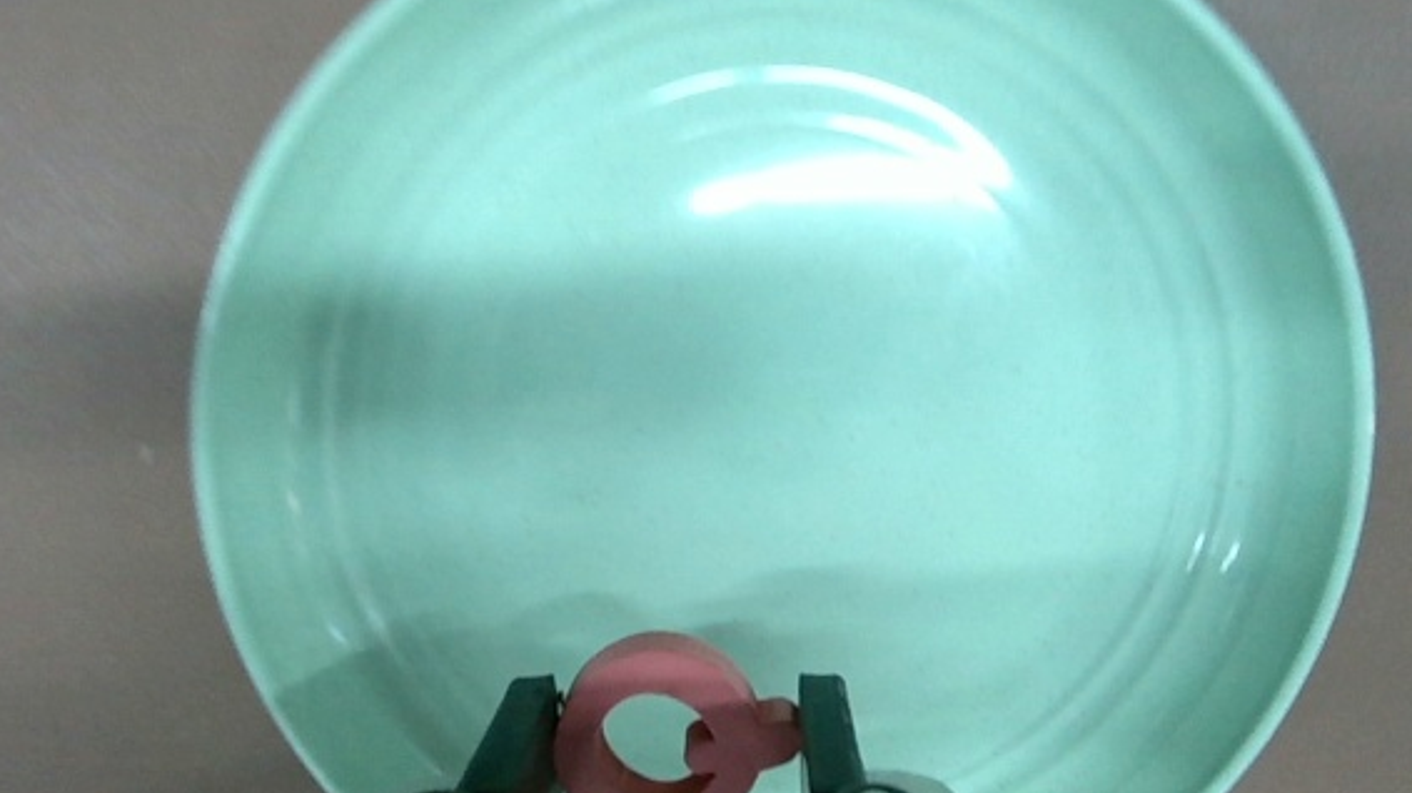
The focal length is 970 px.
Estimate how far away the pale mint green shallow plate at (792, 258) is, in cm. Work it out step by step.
Actual size ≈ 19.1 cm
Opposite edges: (206, 310), (1370, 361)
Size in pixels = √((1370 − 206)² + (361 − 310)²) = 1165 px
Depth = focal length × actual size / size in pixels = 970 × 19.1 / 1165 = 15.9 cm
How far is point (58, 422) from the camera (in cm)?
18.3
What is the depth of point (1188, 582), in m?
0.18
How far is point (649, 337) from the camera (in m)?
0.18
